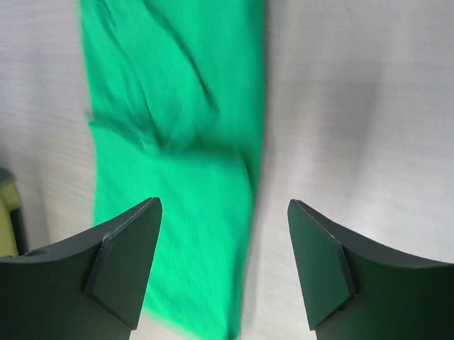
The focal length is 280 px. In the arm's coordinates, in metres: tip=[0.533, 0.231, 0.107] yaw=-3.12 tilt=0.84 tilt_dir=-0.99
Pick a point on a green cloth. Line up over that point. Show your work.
Green cloth: pixel (175, 69)
Where the gripper would land: (277, 175)
Gap right in the image: about -0.091 m
Gap up in the image: about 0.085 m
Image right, in the arm's axes = (cos(yaw), sin(yaw)) = (cos(-3.12), sin(-3.12)) = (-1.000, -0.022)
Image up, in the arm's axes = (-sin(yaw), cos(yaw)) = (0.022, -1.000)
Move = gap right * image right + gap up * image up = -0.091 * (-1.000, -0.022) + 0.085 * (0.022, -1.000) = (0.093, -0.083) m
Target = tip + move = (0.533, 0.231) + (0.093, -0.083) = (0.626, 0.148) m
Distance to move = sqrt(0.093^2 + (-0.083)^2) = 0.125 m
Lined up to begin with (within 0.02 m)? 0.125 >= 0.02, so no
